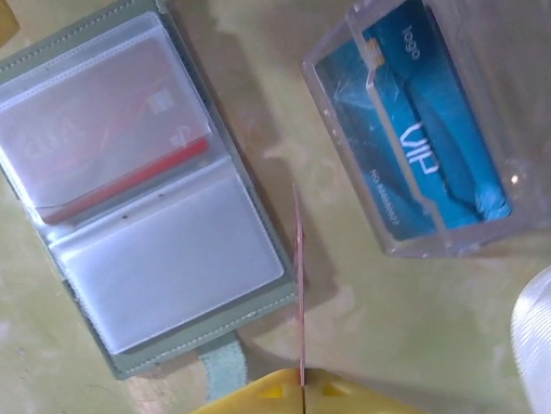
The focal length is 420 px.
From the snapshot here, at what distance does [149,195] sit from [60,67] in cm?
6.9

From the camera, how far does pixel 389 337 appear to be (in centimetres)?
21.0

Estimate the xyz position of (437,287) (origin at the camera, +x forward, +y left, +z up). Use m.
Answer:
(0.208, -0.082, -0.041)

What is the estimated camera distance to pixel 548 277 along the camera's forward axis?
198 mm

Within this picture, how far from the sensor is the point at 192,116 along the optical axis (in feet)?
0.639

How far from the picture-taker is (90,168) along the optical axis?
0.648ft

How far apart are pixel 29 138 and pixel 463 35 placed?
0.187 metres

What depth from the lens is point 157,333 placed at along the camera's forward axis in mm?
204

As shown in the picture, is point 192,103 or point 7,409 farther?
point 7,409

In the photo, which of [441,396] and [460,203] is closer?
[460,203]

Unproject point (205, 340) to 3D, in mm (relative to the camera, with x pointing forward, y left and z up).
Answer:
(205, 34, -65)

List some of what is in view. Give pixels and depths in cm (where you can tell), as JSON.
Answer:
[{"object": "red credit card", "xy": [298, 279]}, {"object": "open card holder", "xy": [162, 257], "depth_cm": 20.1}, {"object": "blue card", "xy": [422, 138], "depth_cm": 17.0}]

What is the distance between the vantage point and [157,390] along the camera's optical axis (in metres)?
0.215

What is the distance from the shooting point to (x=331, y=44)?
0.186 metres

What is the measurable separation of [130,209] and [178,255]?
3.0 centimetres

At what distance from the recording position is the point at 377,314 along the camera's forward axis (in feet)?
0.688

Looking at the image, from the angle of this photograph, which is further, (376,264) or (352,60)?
(376,264)
